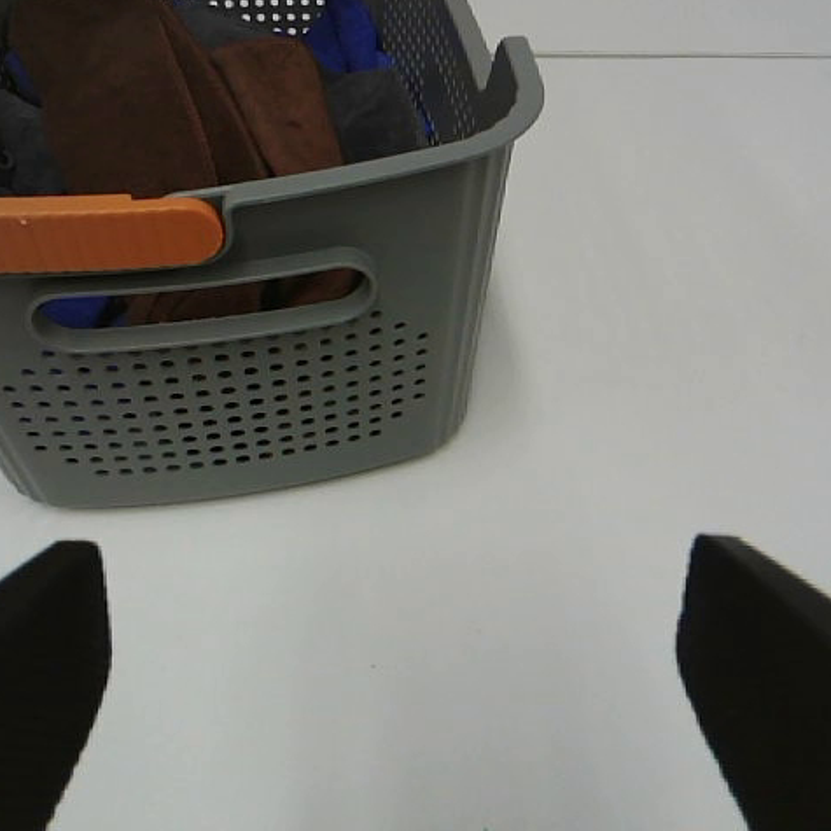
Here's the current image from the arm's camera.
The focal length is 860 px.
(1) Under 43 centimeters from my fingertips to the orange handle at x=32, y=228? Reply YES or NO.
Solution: YES
